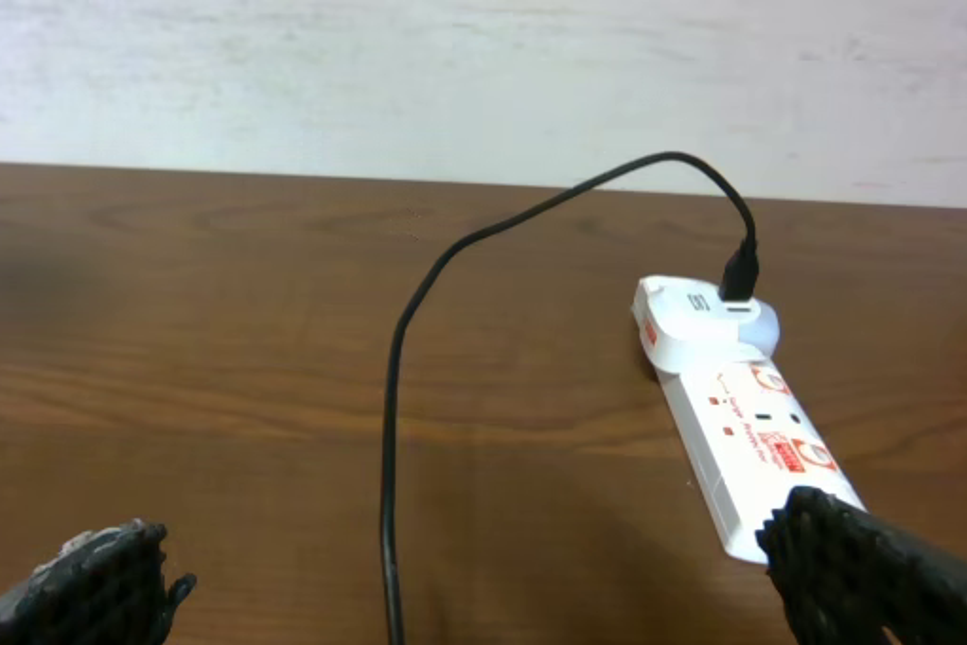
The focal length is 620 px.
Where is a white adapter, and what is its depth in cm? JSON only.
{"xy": [752, 441], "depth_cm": 28.5}
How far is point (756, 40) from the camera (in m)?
0.51
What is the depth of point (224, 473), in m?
0.30
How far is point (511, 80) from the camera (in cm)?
54.3
